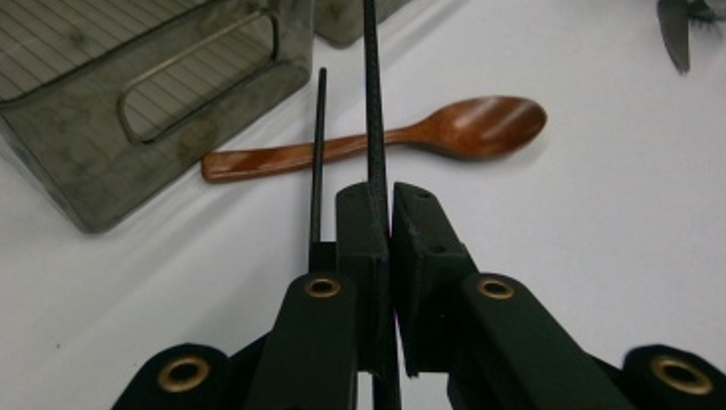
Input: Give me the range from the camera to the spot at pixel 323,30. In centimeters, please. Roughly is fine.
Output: 27 centimeters
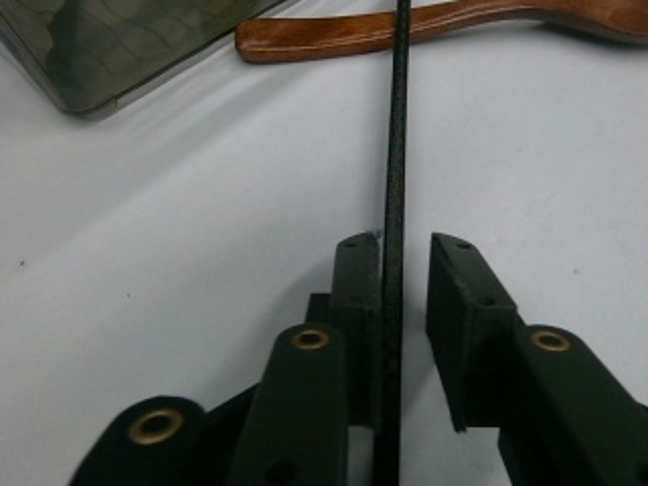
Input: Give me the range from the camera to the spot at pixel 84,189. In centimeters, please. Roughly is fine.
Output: 14 centimeters
